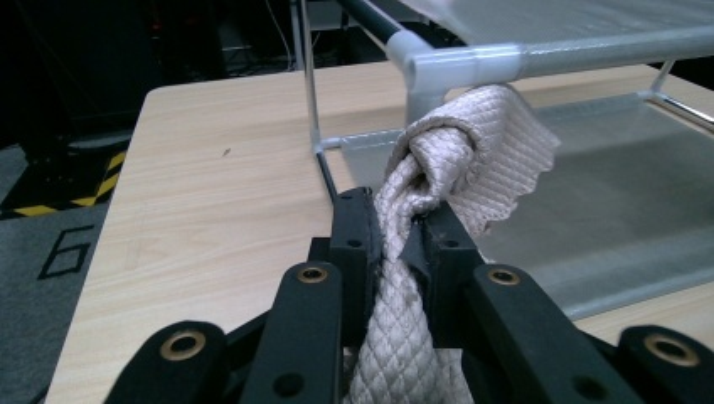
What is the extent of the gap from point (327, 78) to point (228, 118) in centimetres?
17.8

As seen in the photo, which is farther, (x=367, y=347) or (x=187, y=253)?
(x=187, y=253)

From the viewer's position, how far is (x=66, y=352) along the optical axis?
0.237 metres

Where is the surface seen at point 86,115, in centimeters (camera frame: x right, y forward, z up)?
(-111.9, 149.9, 36.0)

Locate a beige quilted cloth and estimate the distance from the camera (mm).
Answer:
(460,152), 101 mm

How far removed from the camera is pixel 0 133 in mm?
1479

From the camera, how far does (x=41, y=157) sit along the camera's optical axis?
128.7 cm

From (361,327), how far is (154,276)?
10.18 inches

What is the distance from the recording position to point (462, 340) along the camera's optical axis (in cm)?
8.0

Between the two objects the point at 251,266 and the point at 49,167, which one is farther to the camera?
the point at 49,167

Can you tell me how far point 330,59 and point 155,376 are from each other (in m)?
2.225

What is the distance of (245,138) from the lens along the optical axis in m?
0.438

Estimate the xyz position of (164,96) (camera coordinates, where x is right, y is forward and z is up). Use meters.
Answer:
(-0.281, 0.529, 0.154)

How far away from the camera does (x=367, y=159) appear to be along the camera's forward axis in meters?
0.402

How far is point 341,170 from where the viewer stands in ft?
1.265

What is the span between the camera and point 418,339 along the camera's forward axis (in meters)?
0.077

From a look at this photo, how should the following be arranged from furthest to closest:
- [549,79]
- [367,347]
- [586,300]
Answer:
[549,79] > [586,300] > [367,347]

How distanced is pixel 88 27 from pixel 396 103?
1.446 meters
